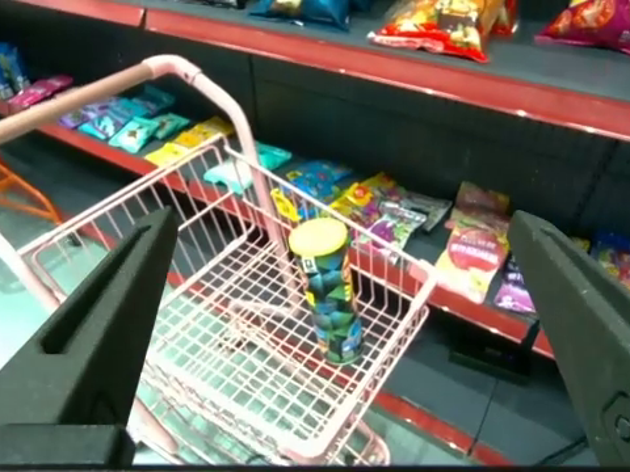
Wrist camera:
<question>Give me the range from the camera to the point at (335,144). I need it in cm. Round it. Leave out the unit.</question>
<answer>112</answer>
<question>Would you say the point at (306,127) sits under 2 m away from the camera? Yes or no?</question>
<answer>yes</answer>
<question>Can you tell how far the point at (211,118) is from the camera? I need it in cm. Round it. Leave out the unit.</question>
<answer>126</answer>
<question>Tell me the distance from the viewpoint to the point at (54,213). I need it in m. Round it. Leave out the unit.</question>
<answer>1.70</answer>
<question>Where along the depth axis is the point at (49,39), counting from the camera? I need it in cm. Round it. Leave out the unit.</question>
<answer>155</answer>
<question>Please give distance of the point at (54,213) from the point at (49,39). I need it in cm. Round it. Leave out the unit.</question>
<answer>65</answer>
